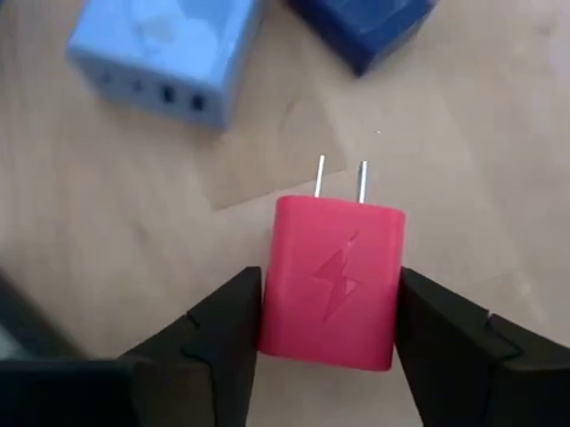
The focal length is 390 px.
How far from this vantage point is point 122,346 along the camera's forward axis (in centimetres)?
11.2

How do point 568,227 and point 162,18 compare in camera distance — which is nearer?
point 162,18

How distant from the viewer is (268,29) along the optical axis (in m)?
0.142

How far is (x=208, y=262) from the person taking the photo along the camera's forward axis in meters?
0.121

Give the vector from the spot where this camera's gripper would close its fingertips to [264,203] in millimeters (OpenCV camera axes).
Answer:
(-18, -22, 18)

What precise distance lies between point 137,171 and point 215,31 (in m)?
0.050

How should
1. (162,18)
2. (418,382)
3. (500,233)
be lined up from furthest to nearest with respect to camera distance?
(500,233), (162,18), (418,382)

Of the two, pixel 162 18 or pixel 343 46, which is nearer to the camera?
pixel 162 18

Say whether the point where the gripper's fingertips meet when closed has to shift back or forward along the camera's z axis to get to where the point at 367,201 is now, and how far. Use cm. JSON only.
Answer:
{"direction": "forward", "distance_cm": 2.2}

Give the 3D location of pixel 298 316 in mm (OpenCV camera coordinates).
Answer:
(3, 23, 87)

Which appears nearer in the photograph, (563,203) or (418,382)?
(418,382)

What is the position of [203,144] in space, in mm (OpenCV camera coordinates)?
(-27, -23, 129)

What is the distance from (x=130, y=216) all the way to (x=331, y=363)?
77mm

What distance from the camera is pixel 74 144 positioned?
12.5 centimetres

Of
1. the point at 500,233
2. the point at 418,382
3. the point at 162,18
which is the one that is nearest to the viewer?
the point at 418,382

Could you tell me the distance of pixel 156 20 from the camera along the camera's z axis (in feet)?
0.357

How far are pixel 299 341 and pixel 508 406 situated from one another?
0.141 ft

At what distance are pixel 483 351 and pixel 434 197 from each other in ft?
0.267

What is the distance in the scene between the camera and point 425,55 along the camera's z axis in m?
0.147

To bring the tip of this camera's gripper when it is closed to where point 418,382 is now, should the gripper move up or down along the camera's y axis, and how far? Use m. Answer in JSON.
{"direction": "down", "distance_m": 0.018}

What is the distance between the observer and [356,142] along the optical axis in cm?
13.5

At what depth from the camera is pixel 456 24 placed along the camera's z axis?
152mm

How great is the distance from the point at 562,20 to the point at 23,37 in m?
0.208

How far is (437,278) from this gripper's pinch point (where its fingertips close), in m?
0.044

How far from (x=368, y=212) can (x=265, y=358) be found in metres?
0.057

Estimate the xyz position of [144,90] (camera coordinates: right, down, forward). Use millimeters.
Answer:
(-43, -37, 117)

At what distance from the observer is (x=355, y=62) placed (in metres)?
0.136
